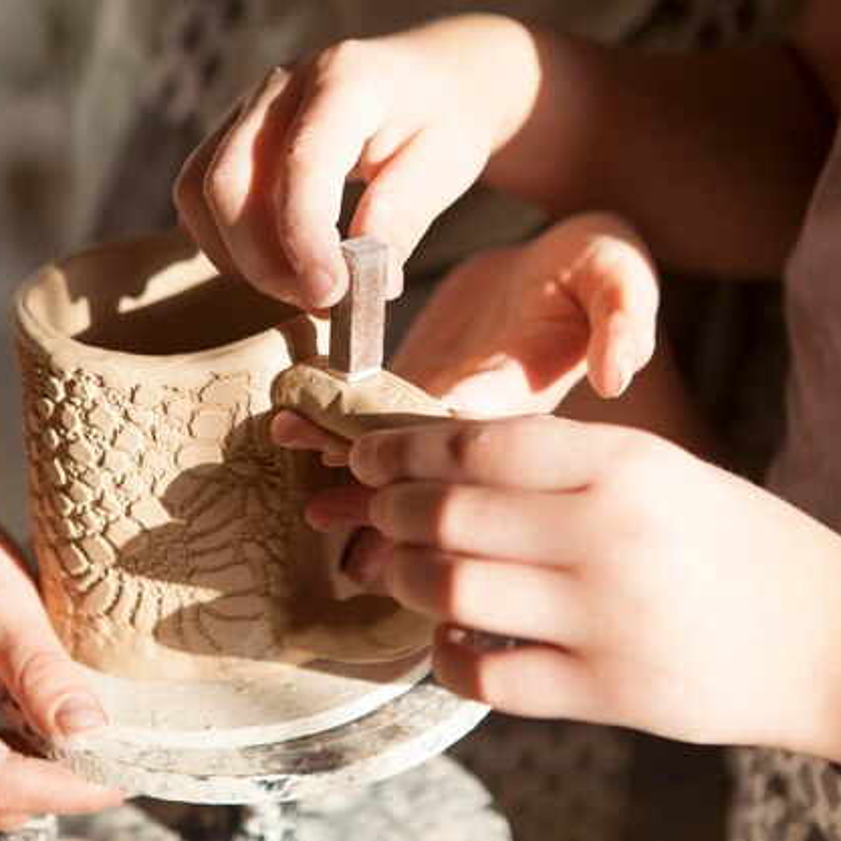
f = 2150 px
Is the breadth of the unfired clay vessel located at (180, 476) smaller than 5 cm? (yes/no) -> No
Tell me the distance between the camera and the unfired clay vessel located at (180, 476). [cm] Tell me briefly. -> 61.7 cm or so.
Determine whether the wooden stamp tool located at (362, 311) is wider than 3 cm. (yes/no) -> No
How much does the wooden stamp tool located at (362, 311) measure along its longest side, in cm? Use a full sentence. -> I'd put the wooden stamp tool located at (362, 311) at 4.0 cm.
